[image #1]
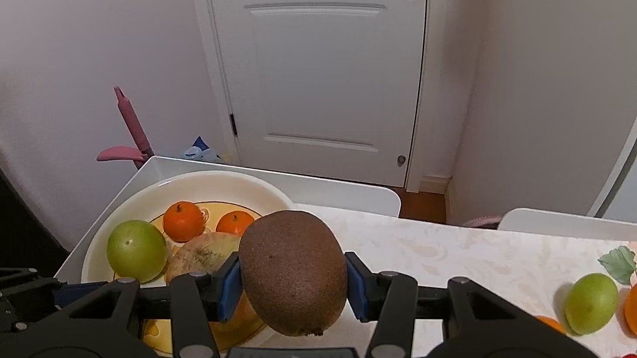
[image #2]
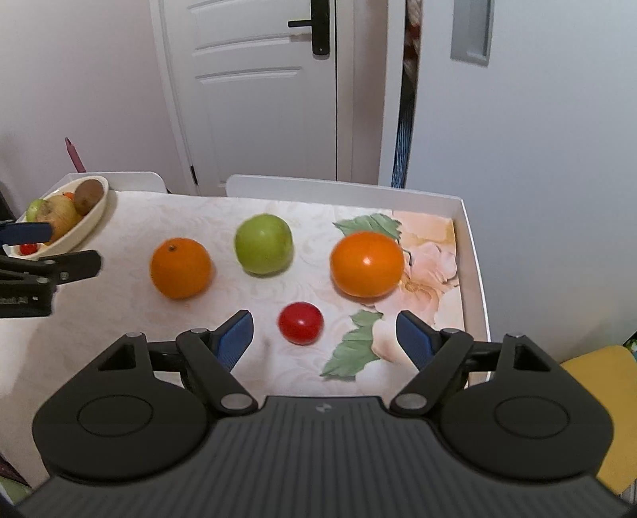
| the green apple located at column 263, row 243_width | 5 cm |
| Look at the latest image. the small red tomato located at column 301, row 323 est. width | 3 cm |
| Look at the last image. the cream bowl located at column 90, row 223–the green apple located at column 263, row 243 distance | 28 cm |
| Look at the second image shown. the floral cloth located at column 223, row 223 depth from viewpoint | 33 cm |
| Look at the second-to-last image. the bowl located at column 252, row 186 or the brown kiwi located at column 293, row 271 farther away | the bowl |
